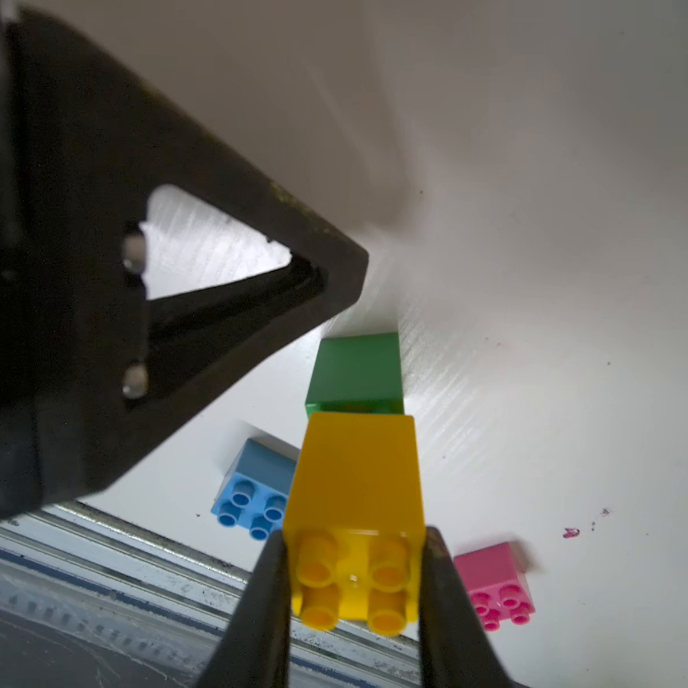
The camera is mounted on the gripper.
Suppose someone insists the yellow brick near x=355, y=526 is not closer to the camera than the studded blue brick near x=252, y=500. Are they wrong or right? wrong
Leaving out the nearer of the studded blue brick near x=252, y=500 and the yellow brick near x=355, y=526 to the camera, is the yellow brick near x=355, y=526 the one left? no
